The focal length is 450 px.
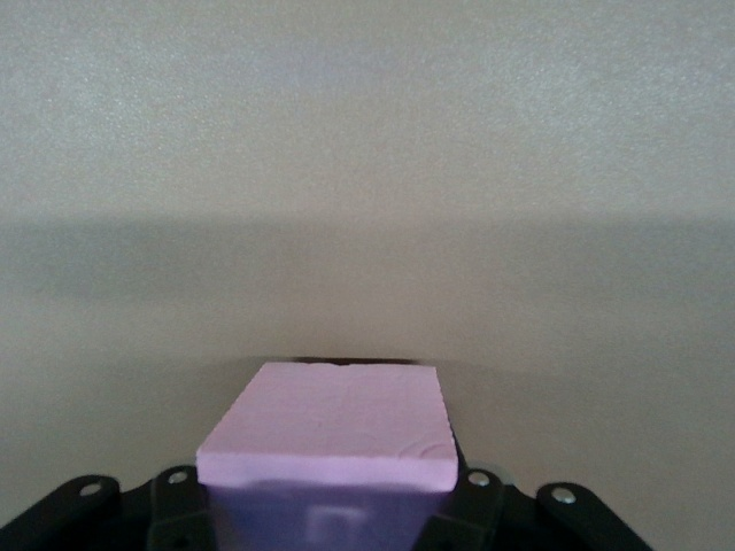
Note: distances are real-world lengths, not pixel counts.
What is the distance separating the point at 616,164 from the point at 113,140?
17.3cm

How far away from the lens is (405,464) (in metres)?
0.103

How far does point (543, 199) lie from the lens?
0.152 meters

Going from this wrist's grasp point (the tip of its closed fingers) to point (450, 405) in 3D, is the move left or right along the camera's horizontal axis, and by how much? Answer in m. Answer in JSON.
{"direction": "right", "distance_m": 0.041}

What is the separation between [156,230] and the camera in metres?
0.162

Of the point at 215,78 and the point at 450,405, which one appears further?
the point at 450,405

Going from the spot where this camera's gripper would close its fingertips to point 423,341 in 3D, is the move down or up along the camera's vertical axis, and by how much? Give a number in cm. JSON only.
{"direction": "up", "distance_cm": 3.9}

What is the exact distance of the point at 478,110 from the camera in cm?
14.6

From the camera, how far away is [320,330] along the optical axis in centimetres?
16.8

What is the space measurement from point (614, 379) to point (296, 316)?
0.399ft

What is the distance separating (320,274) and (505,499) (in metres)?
0.093

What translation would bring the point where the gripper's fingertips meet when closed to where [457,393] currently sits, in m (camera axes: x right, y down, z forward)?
(0.044, -0.019, 0.007)

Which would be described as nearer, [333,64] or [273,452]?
[273,452]

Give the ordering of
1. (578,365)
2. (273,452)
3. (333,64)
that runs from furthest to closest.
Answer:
(578,365)
(333,64)
(273,452)

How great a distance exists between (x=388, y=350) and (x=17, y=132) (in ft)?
0.504

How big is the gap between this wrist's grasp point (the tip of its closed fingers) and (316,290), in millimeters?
59

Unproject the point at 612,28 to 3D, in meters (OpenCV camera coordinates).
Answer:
(0.076, -0.079, 0.139)

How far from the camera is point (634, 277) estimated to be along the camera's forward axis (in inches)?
6.17

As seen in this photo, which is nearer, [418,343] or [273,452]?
[273,452]

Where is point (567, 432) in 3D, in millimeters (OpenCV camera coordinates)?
(77, 59, 172)

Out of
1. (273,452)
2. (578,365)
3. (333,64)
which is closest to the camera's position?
(273,452)

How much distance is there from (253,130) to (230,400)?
0.103m

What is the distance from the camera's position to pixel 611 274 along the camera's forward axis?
157 mm

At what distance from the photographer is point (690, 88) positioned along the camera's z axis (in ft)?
0.466

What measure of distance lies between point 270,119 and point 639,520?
8.34 inches

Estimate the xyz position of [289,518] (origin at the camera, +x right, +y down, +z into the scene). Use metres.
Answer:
(-0.020, 0.058, 0.108)

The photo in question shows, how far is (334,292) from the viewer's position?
0.539ft
